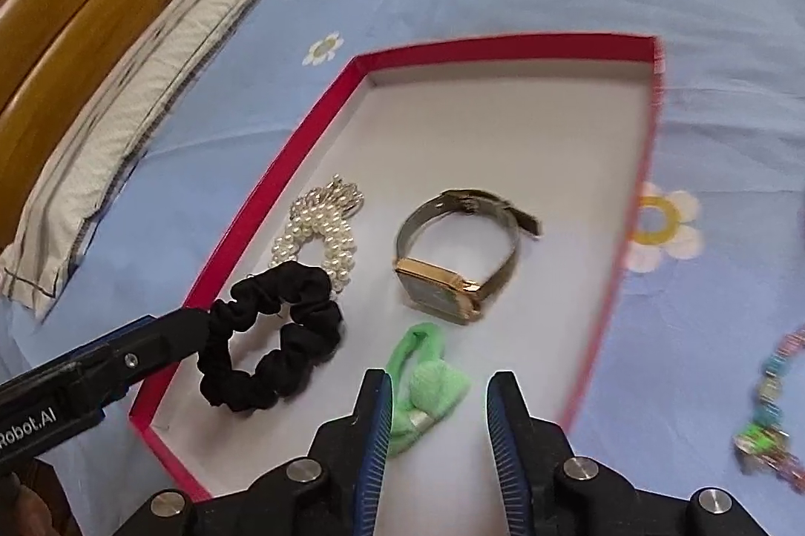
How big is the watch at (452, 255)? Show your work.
Real size ≈ 6.1 cm
Opposite edges: (417, 306), (495, 195)
Apparent size = √((495 - 417)² + (306 - 195)²) = 136 px
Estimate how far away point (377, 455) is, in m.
0.093
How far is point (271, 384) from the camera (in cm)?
19.6
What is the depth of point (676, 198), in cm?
17.5
